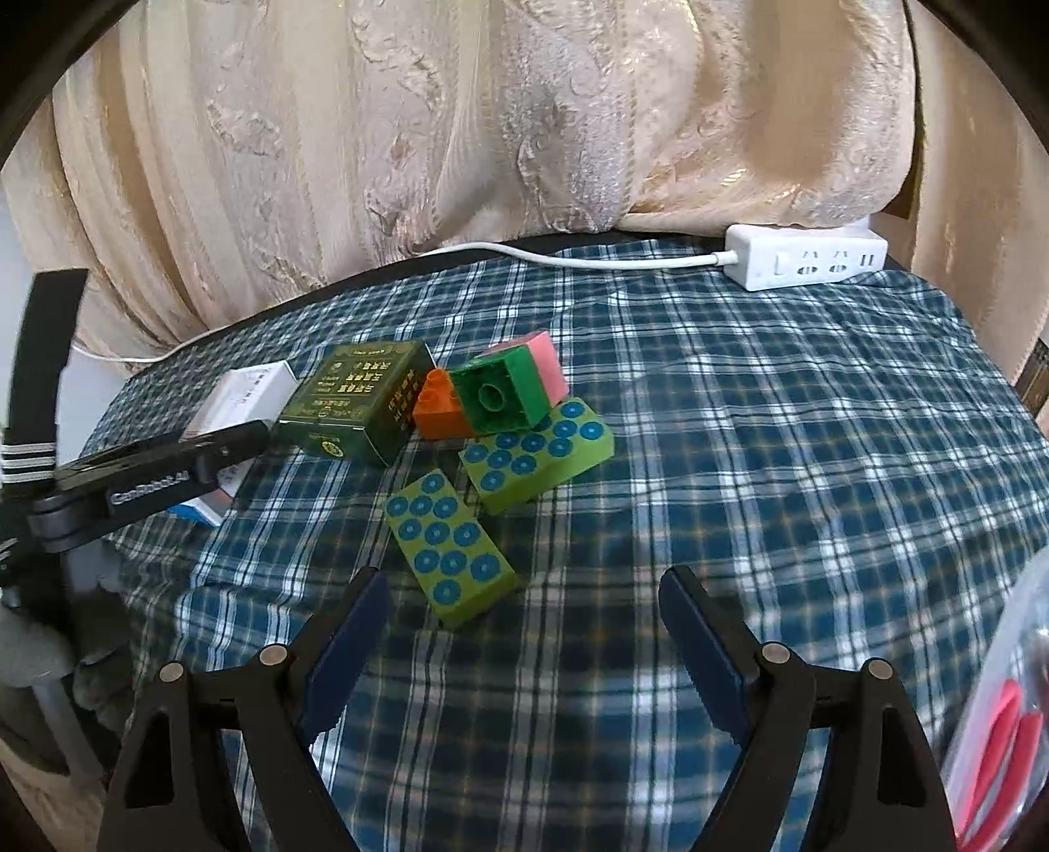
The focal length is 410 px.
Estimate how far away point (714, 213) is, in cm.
24.7
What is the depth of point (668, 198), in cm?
27.4
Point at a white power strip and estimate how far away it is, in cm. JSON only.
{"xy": [773, 258], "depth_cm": 22.4}
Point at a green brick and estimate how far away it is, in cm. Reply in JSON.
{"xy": [460, 572], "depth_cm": 13.4}
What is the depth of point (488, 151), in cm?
24.8
